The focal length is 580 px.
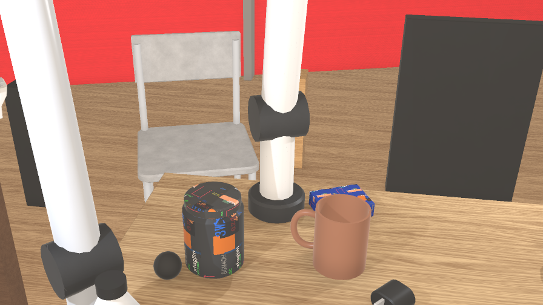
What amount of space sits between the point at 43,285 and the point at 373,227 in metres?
1.669

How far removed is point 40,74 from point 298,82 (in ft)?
1.385

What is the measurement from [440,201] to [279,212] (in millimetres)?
299

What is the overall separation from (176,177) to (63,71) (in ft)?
1.814

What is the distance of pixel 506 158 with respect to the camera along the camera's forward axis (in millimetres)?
2672

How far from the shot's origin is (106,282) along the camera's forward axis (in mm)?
565

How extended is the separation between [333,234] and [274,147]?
18.2 centimetres

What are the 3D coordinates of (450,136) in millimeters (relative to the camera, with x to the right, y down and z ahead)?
(821, -74, 2663)

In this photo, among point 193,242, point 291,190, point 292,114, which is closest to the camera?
point 193,242

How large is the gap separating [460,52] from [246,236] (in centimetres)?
186.8

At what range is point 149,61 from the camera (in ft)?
7.405

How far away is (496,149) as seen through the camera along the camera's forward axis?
8.727 feet

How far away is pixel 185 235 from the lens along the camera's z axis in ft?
2.667

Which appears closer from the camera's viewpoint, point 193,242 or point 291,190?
point 193,242

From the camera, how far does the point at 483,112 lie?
258.9 centimetres

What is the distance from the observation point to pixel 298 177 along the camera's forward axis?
297.5cm

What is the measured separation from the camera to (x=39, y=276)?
2.252 m

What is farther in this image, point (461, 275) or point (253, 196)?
point (253, 196)

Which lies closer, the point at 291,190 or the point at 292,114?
the point at 292,114

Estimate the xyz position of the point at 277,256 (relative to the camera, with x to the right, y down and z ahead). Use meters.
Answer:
(0.009, 0.157, 0.877)

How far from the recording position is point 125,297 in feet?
1.884

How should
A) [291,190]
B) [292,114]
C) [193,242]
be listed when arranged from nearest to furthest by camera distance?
[193,242], [292,114], [291,190]

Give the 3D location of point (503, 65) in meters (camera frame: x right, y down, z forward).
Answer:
(0.991, -0.374, 2.483)
